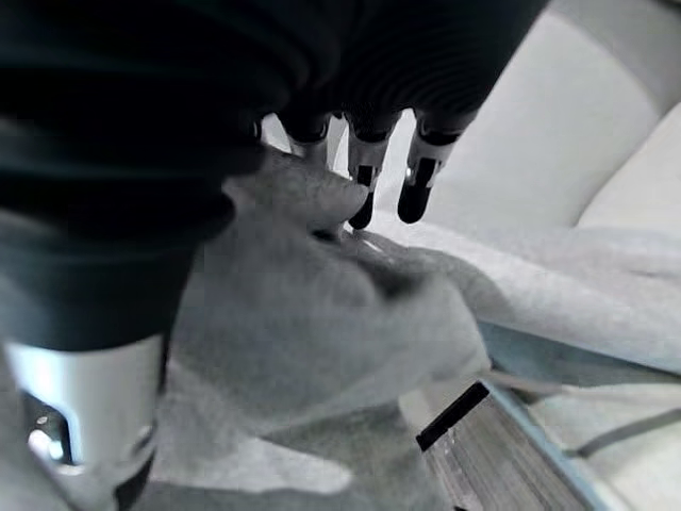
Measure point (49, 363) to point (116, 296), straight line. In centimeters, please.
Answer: 1.8 centimeters
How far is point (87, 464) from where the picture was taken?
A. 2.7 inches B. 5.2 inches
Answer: A
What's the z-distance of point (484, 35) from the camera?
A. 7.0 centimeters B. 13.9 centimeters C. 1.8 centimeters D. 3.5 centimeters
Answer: A
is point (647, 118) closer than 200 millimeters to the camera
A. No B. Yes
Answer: A
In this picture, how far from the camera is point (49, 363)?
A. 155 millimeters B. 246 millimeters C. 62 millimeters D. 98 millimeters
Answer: C
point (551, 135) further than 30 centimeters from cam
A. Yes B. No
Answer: A
